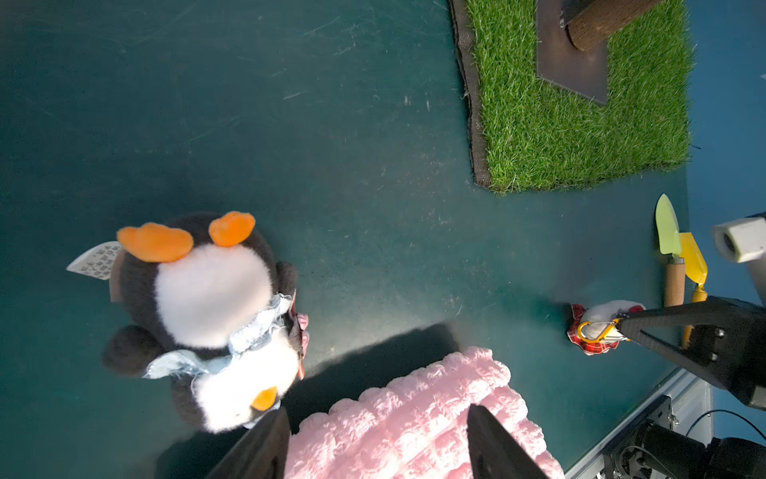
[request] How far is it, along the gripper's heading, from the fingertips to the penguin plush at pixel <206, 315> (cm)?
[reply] ~3.2 cm
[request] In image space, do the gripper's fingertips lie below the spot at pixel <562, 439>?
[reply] No
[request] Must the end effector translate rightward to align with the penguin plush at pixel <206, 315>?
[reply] No
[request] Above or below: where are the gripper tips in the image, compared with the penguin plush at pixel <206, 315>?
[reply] Below
